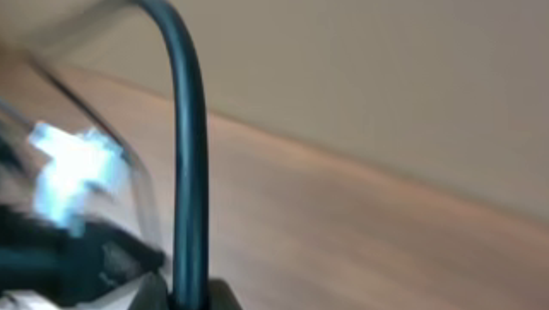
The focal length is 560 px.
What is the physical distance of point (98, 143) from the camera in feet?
1.357

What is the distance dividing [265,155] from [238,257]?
0.522ft

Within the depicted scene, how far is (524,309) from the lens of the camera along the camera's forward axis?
0.621m

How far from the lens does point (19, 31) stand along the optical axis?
0.920 meters

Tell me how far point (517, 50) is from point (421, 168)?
0.210m

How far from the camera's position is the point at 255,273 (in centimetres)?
65.5

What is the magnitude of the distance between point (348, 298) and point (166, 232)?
0.748ft

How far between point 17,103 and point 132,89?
197 millimetres

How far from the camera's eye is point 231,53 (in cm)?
71.5

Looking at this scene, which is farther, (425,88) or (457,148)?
(457,148)

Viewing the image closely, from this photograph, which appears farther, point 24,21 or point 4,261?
point 24,21

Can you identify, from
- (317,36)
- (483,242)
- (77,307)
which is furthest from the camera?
(483,242)

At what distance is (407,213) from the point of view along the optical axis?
0.700m

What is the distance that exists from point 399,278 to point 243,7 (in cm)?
35.0

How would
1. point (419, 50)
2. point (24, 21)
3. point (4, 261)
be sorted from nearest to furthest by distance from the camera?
point (4, 261)
point (419, 50)
point (24, 21)

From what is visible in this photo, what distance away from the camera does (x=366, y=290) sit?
0.638 metres

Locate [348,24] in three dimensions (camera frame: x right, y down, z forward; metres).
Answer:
(0.077, -0.139, 0.601)

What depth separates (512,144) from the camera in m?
0.623

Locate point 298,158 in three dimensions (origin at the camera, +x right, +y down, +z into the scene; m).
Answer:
(0.029, 0.003, 0.763)

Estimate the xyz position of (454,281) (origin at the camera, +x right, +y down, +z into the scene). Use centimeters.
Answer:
(18.7, 13.3, 64.2)

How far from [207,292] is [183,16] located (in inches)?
25.91

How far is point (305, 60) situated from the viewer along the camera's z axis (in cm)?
66.5

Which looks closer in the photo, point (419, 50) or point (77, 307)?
point (77, 307)
